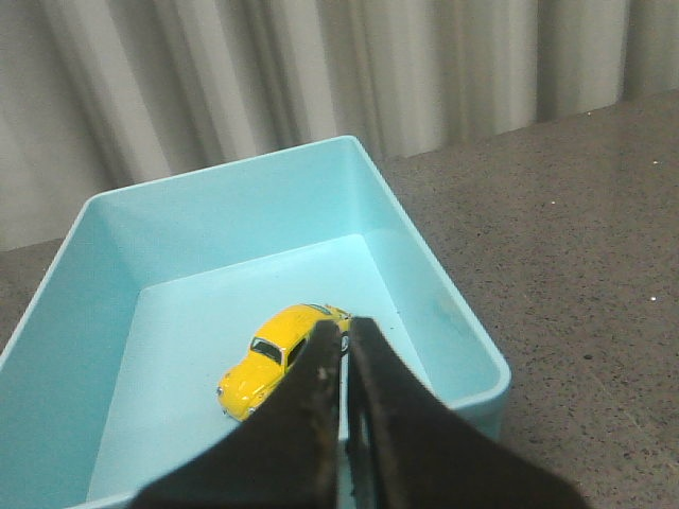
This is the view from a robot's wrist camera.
How far does the point at (406,409) sit from the point at (31,243), in cm? Number only.
68.8

What's the distance from my viewpoint to the point at (560,369), in cm? Number only.
34.6

Depth-wise, which is further back, the point at (406,409) or the point at (31,243)?
point at (31,243)

Next, the distance between the point at (337,452) and the point at (588,87). Give it in cm. Number only.
72.4

Depth of the point at (569,288) from the viewer, in cm? Number only.
41.2

The point at (337,452) — depth, in cm? Number only.
6.2

Give the depth of the point at (588,87) relative to the camera. Give it in cm. Number only.
67.6

Need depth of the point at (125,113) from the camera. Give it in cm. Number only.
59.6

